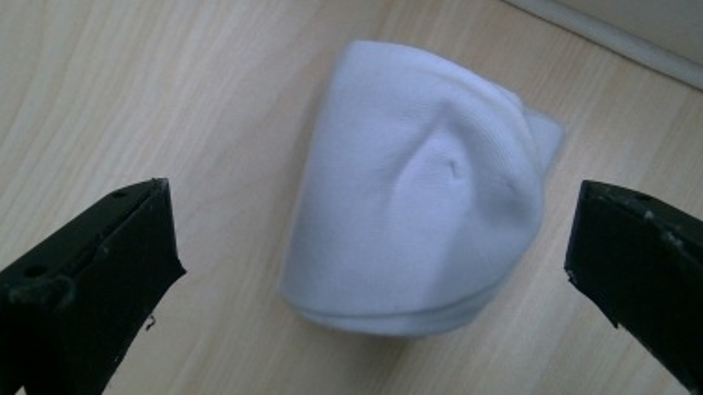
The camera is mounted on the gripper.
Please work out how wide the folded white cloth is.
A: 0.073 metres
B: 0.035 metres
A
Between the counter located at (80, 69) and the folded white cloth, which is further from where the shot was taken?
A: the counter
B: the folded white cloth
A
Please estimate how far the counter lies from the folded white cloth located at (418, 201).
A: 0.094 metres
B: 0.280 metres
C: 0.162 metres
C
